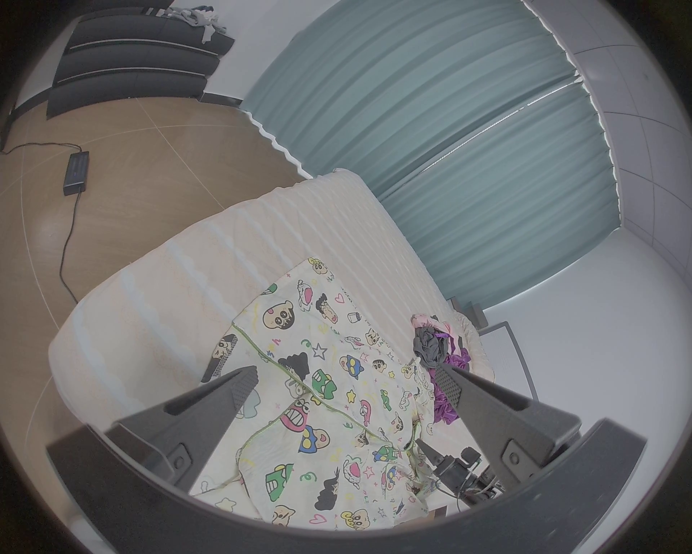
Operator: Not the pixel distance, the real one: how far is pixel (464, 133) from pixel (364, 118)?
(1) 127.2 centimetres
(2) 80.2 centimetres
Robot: (2) 80.2 centimetres
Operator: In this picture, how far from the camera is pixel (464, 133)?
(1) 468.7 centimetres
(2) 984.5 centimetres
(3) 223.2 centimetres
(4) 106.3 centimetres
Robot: (4) 106.3 centimetres
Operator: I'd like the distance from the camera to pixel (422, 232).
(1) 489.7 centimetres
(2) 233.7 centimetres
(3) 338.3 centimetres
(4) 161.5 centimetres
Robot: (4) 161.5 centimetres
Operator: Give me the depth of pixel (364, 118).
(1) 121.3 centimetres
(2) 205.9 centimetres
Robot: (1) 121.3 centimetres
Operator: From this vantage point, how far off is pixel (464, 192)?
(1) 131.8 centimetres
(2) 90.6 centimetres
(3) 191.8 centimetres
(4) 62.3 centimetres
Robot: (1) 131.8 centimetres
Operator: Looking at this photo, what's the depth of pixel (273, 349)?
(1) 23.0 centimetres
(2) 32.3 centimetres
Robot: (1) 23.0 centimetres
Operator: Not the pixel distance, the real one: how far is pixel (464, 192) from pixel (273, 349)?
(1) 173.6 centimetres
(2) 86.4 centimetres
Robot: (1) 173.6 centimetres
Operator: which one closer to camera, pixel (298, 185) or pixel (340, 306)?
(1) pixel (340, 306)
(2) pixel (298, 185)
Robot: (1) pixel (340, 306)
